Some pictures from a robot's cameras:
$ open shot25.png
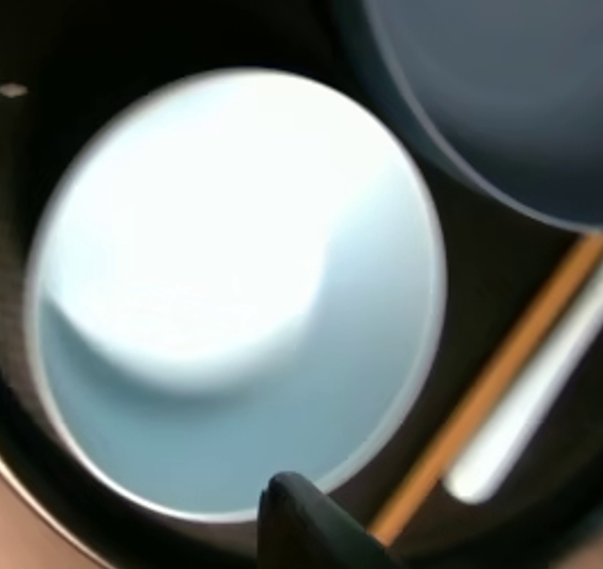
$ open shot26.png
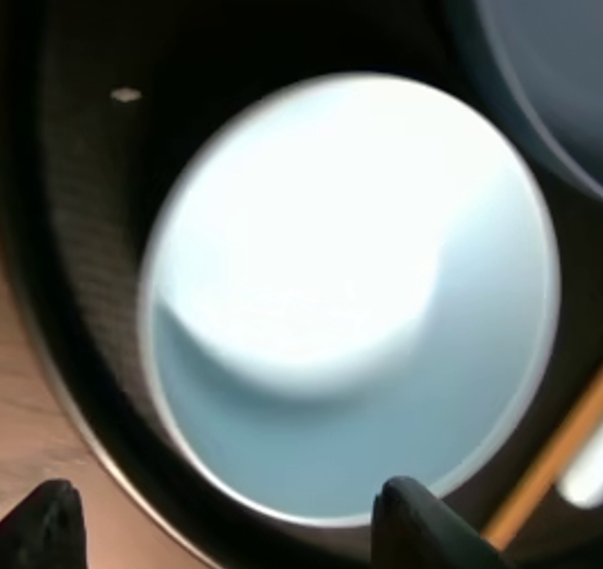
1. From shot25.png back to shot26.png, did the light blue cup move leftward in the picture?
no
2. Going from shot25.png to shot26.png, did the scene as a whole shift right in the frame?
yes
